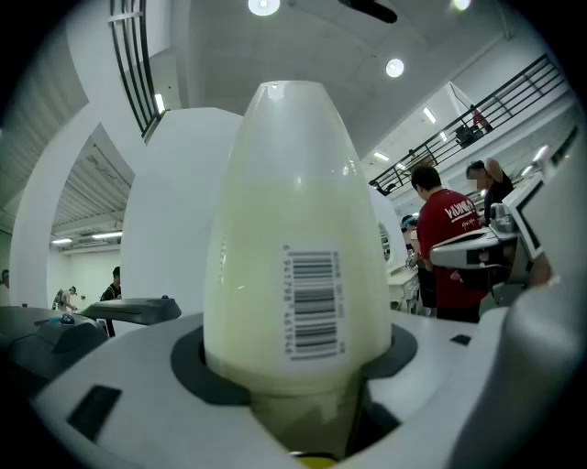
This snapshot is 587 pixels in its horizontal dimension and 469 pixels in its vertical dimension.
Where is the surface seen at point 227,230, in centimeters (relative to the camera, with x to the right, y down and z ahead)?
(-3.6, -0.2, 7.1)

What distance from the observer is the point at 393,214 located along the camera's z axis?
2344 millimetres

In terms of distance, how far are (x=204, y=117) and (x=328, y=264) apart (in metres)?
2.541

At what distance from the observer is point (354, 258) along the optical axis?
71mm

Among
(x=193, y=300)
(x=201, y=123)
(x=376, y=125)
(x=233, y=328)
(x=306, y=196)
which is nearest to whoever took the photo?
(x=233, y=328)

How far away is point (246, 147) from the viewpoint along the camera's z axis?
3.38 inches

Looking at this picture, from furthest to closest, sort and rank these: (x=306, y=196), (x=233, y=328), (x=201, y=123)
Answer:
(x=201, y=123)
(x=306, y=196)
(x=233, y=328)

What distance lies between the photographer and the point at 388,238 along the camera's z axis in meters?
2.008

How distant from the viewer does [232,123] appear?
1.565 metres

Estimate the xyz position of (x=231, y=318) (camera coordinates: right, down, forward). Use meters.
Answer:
(-0.030, 0.041, 0.058)

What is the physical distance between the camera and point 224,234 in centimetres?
7.1

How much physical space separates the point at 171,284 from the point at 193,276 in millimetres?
207

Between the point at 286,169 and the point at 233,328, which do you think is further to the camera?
the point at 286,169

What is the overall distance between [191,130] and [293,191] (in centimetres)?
225.9

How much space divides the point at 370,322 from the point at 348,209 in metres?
0.065

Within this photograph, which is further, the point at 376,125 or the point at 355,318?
the point at 376,125

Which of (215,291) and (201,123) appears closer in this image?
(215,291)

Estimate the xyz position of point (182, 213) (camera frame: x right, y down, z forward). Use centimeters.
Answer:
(-101.0, -18.6, 105.3)

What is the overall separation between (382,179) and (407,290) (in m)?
4.215

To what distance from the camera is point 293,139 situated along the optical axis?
0.283 ft

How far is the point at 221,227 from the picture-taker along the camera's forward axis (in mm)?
73

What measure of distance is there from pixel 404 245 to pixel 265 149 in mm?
2993

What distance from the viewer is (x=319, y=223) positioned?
74 millimetres
